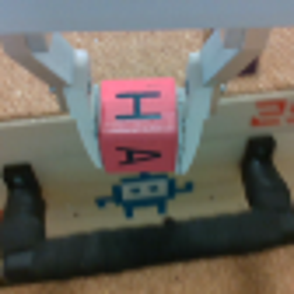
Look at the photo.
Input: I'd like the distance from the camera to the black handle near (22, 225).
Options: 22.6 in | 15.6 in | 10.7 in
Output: 10.7 in
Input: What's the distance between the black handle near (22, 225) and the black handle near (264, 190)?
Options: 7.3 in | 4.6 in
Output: 7.3 in
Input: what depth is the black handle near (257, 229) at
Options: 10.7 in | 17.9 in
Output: 10.7 in
